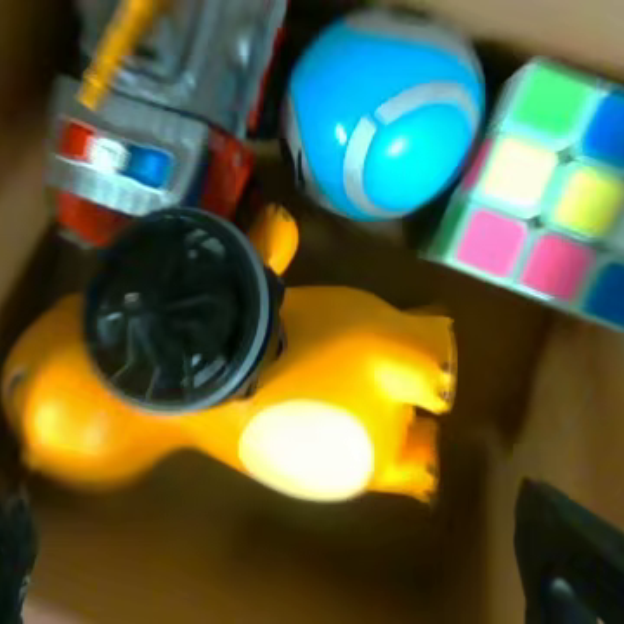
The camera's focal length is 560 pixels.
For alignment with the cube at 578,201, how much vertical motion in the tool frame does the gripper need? 3.7 cm up
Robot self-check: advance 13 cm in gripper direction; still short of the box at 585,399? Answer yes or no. no
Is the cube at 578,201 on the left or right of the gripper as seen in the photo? right
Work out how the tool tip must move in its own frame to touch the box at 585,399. 9.5 cm right, then 2.1 cm down, then 6.7 cm forward
